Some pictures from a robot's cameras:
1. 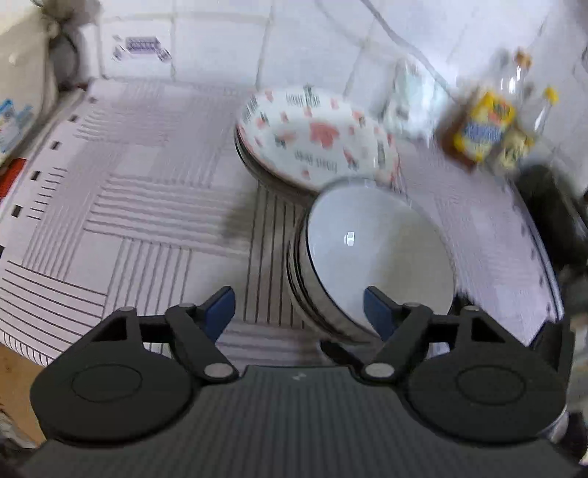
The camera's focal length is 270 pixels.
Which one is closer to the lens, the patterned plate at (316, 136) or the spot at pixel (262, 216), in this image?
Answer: Of the patterned plate at (316, 136) and the spot at pixel (262, 216), the lower depth value goes to the spot at pixel (262, 216).
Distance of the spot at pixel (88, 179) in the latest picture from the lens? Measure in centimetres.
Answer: The spot at pixel (88, 179) in the latest picture is at a depth of 25.2 centimetres.
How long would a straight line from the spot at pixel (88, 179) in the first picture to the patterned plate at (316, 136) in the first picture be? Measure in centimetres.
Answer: The estimated distance from the patterned plate at (316, 136) in the first picture to the spot at pixel (88, 179) in the first picture is 29.0 centimetres.
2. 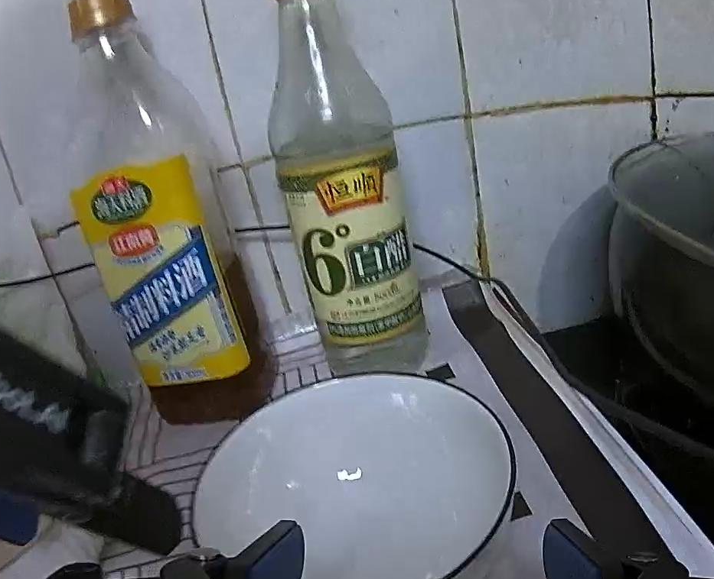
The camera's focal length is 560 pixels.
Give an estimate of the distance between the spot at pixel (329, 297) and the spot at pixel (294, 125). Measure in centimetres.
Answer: The spot at pixel (294, 125) lies at a distance from the spot at pixel (329, 297) of about 9.5 centimetres.
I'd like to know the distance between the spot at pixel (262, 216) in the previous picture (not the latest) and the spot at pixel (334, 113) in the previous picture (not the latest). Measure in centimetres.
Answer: The Euclidean distance from the spot at pixel (262, 216) in the previous picture (not the latest) to the spot at pixel (334, 113) in the previous picture (not the latest) measures 19.3 centimetres.
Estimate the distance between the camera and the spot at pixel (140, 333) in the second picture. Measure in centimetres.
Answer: From the lens, the spot at pixel (140, 333) in the second picture is about 31.2 centimetres away.
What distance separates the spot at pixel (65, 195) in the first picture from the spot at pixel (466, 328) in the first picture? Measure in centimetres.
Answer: Straight-line distance, the spot at pixel (65, 195) in the first picture to the spot at pixel (466, 328) in the first picture: 36.8 centimetres.
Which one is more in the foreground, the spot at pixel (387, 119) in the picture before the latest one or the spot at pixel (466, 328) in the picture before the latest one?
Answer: From the camera's viewpoint, the closer of the spot at pixel (387, 119) in the picture before the latest one and the spot at pixel (466, 328) in the picture before the latest one is the spot at pixel (466, 328) in the picture before the latest one.
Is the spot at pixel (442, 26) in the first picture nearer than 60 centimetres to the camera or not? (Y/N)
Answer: Y.
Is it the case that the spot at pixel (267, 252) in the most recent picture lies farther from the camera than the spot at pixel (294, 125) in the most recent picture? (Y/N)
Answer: Y.
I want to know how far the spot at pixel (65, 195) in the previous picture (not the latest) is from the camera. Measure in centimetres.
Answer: In camera coordinates, the spot at pixel (65, 195) in the previous picture (not the latest) has a depth of 23.3 centimetres.
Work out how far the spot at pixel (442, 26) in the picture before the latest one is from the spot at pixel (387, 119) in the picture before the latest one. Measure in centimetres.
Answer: The estimated distance from the spot at pixel (387, 119) in the picture before the latest one to the spot at pixel (442, 26) in the picture before the latest one is 20.0 centimetres.
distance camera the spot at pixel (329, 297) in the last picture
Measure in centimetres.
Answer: In camera coordinates, the spot at pixel (329, 297) in the last picture has a depth of 31.2 centimetres.
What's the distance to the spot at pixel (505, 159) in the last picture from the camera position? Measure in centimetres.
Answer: The estimated depth of the spot at pixel (505, 159) in the last picture from the camera is 38.8 centimetres.
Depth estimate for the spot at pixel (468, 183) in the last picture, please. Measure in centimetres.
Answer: By my estimate, the spot at pixel (468, 183) in the last picture is 39.1 centimetres from the camera.
